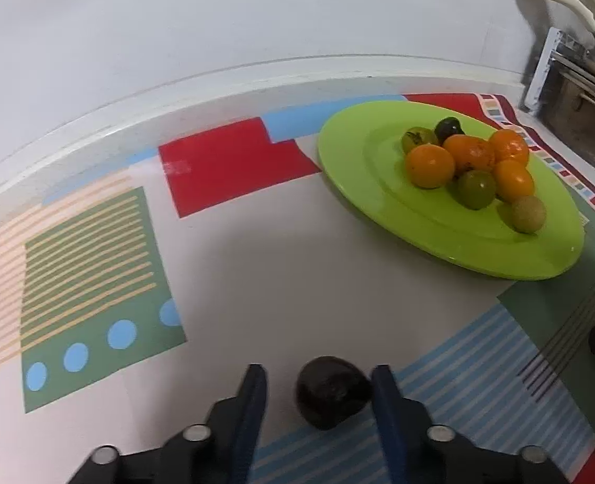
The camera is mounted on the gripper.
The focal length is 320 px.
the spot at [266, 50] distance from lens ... 9.3 inches.
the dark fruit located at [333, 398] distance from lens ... 4.0 inches.
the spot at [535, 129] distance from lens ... 14.1 inches.
